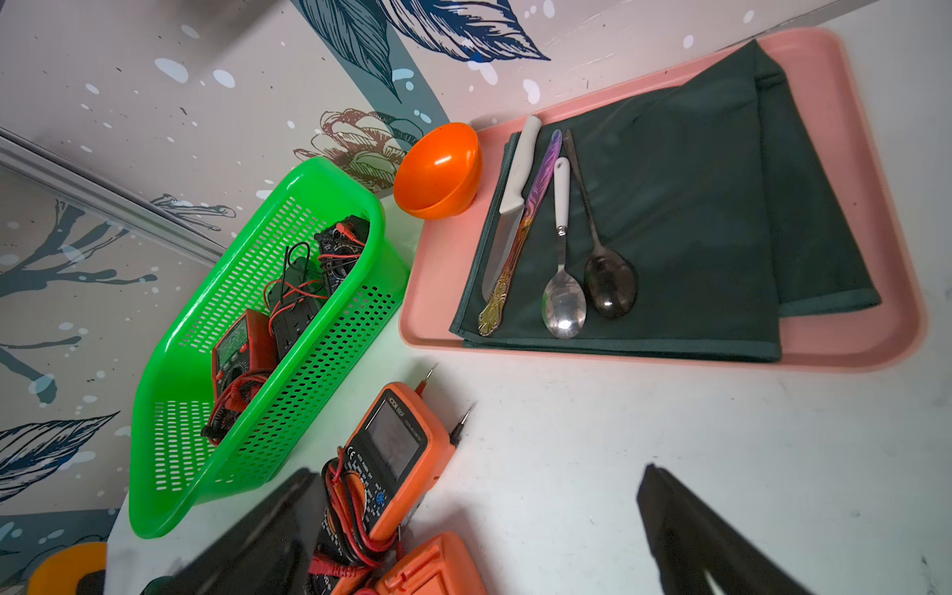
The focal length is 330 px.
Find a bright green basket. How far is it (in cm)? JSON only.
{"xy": [365, 302], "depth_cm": 33.8}
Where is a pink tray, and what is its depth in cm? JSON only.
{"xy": [864, 339], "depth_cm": 19.3}
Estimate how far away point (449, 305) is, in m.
0.354
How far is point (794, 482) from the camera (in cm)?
18.7
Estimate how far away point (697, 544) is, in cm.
6.9
